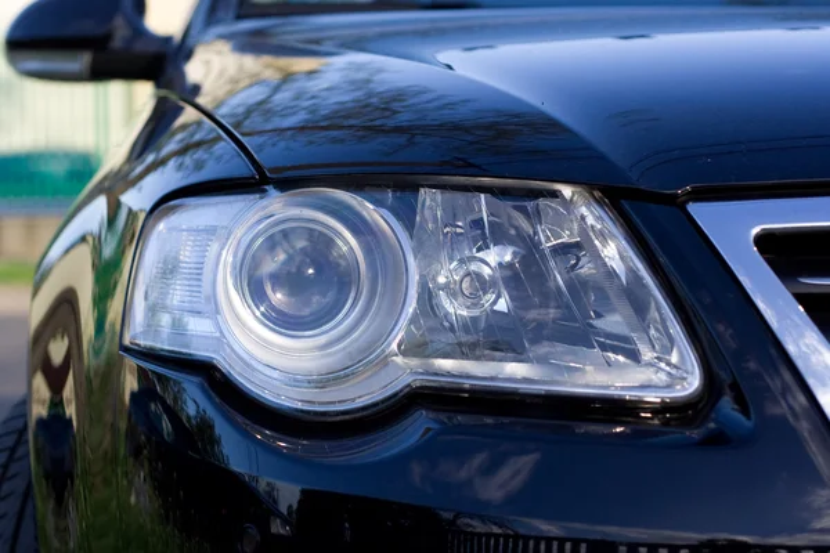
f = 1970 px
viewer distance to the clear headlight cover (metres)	1.74
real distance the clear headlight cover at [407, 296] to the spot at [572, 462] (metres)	0.23
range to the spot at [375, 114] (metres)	1.88
